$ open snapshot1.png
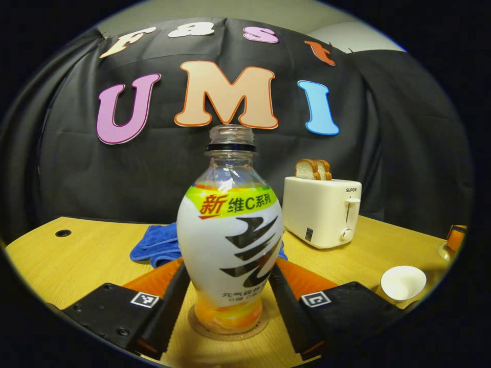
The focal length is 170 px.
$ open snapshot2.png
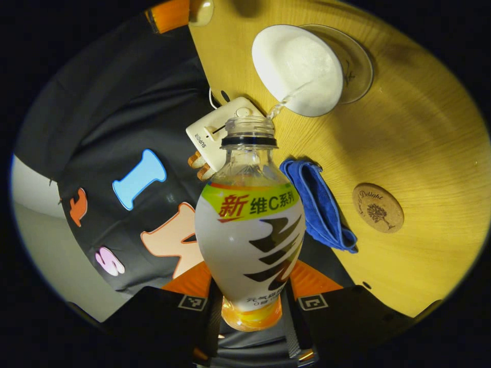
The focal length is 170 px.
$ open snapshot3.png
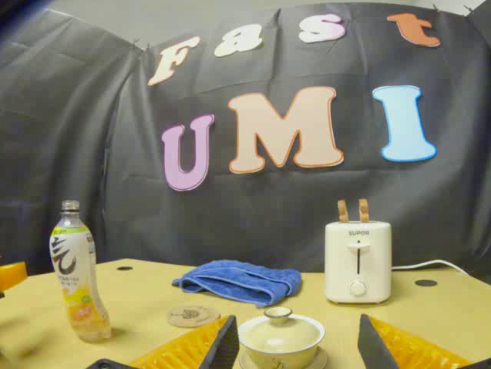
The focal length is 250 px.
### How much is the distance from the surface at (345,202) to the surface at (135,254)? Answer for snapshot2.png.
94.7 centimeters

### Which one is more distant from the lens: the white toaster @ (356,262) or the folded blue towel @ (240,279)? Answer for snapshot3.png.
the folded blue towel

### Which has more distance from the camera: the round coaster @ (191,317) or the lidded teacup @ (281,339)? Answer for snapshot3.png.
the round coaster

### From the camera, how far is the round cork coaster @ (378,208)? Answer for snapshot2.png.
20.5 centimeters

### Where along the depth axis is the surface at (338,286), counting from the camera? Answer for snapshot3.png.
41.9 centimeters

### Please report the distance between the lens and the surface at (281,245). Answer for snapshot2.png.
7.4 centimeters

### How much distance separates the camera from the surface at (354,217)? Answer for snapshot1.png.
34.8 centimeters

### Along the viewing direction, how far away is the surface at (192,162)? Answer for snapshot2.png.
44.8 centimeters

